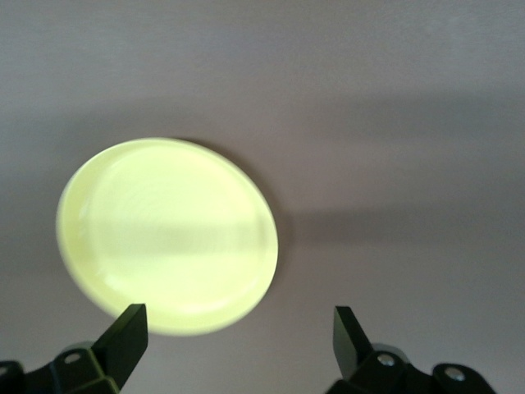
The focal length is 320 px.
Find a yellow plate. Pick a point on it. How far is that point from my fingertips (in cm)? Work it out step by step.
Where the fingertips would meet: at (243, 313), depth ≈ 16.4 cm
Yellow plate: at (169, 234), depth ≈ 28.1 cm
Forward = object depth − fingertip depth = 28.1 − 16.4 = 11.7 cm
Right of the fingertips ≈ -7.3 cm
Down from the fingertips ≈ -2.8 cm
Distance = √(forward² + right² + down²) = √(11.7² + (-7.3)² + (-2.8)²) = 14.1 cm
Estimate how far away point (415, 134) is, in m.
0.244
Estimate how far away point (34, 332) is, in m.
0.336
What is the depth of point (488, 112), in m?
0.236
